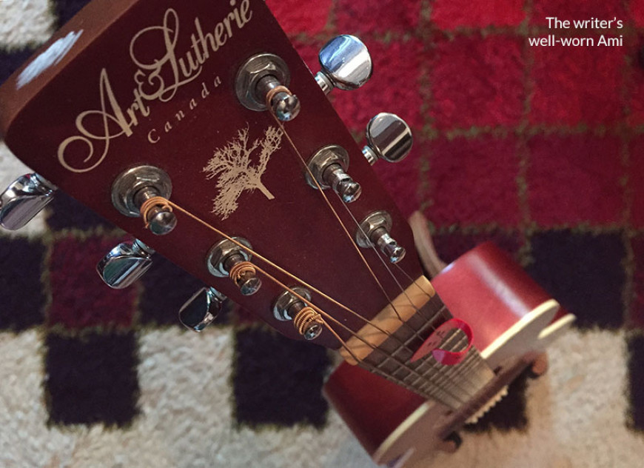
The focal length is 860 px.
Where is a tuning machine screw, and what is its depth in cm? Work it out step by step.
Location: (145, 198)
Endpoints: (123, 172), (172, 229)
Apparent span = sqrt((172 - 123)**2 + (229 - 172)**2) = 75 px
True span ~ 2.3 cm
Distance = focal length * true span / apparent span = 860 * 2.3 / 75 = 26.4 cm
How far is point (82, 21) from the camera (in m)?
0.24
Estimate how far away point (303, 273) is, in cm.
31.6
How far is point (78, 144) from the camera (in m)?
0.25
